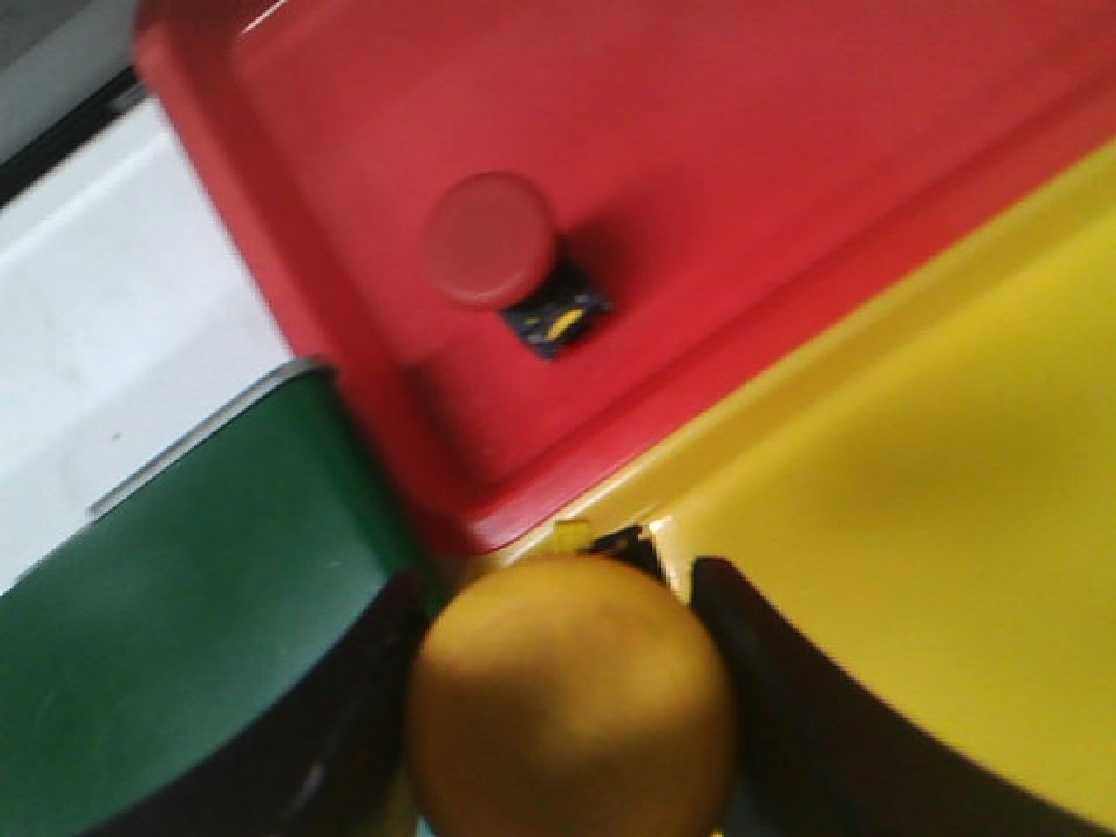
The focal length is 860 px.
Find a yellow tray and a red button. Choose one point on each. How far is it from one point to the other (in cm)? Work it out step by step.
Yellow tray: at (909, 483), depth ≈ 26.7 cm
Red button: at (490, 243), depth ≈ 23.0 cm
Gap in the image plane ≈ 14.4 cm
Depth gap = 26.7 − 23.0 = 3.7 cm
Total distance = √(gap in the image plane² + depth gap²) = √(14.4² + 3.7²) = 14.9 cm
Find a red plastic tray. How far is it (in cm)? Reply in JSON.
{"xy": [750, 164], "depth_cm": 29.3}
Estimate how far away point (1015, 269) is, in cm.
26.5
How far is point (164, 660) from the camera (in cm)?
24.3
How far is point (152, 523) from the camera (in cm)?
24.9
